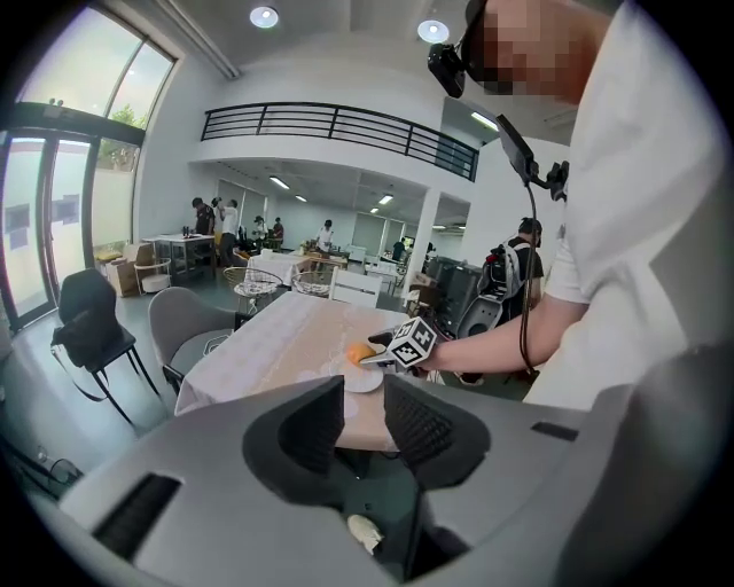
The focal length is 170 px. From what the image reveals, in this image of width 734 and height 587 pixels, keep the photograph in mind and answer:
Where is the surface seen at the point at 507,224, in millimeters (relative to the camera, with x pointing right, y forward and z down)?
(2215, 2191, -1104)

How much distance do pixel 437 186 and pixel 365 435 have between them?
12.547 ft

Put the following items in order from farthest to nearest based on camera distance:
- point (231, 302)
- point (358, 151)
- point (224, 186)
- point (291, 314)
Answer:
1. point (224, 186)
2. point (358, 151)
3. point (231, 302)
4. point (291, 314)

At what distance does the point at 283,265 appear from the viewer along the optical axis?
1.910 metres

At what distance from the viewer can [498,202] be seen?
236.1 centimetres

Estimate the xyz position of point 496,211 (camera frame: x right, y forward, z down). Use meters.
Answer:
(2.217, 2.418, -1.422)

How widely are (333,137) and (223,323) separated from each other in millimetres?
3552

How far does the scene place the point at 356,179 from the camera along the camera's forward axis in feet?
12.111

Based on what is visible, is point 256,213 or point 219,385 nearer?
point 219,385

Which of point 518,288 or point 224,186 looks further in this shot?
point 224,186

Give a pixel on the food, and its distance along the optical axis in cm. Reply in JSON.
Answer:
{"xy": [357, 354], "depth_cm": 47.6}

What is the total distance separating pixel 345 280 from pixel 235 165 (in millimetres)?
5025

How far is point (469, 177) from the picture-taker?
9.846 feet

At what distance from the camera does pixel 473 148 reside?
275.5 centimetres

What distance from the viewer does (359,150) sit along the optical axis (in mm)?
2622

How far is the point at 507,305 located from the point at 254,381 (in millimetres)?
1386

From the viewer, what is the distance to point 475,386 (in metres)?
1.466

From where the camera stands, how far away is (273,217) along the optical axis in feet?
16.887
